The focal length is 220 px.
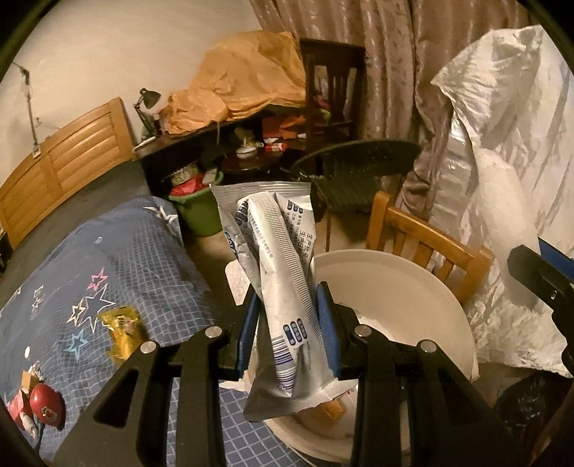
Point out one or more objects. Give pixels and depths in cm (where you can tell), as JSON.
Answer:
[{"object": "gold wrapper", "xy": [122, 329], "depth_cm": 20.2}, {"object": "green bucket", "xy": [201, 212], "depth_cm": 115.7}, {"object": "wooden chair", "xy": [423, 241], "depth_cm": 34.2}, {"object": "white bucket", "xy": [387, 287], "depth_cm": 28.9}, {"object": "black wicker chair", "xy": [352, 172], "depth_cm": 68.2}, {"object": "large crinkled silver-white bag", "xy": [502, 162]}]

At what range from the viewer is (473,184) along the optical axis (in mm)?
485

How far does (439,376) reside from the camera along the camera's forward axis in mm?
49

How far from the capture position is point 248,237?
0.112m

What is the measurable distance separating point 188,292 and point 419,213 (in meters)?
1.070

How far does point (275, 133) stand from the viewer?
3.872 ft

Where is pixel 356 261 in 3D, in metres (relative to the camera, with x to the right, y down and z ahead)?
(0.090, 0.032, 0.284)

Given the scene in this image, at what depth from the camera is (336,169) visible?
66.0cm

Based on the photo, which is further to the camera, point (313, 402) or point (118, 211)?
point (118, 211)

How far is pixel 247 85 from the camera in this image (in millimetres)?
1086

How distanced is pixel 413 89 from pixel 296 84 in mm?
626

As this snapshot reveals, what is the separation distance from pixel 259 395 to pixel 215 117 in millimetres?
1274

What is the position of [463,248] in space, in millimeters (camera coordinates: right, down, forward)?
(286, 17, 276)

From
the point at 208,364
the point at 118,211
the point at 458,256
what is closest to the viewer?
the point at 208,364

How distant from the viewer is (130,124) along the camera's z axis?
1210 mm

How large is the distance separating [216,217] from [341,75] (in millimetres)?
1024

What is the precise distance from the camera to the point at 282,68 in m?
0.999

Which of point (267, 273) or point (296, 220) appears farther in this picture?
point (296, 220)
